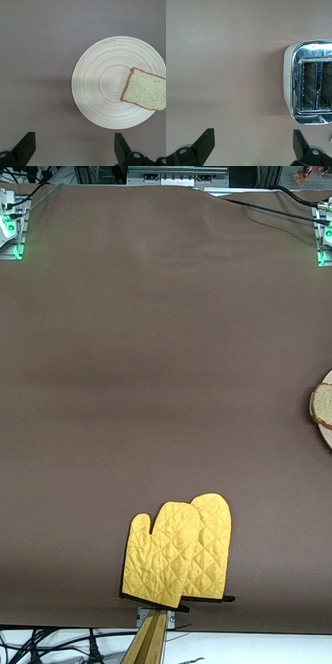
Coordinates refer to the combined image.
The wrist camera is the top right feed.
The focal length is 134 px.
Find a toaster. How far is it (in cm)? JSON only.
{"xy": [318, 83], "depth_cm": 37.5}
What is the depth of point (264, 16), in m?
0.500
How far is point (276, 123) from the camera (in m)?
0.606
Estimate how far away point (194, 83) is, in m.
0.561
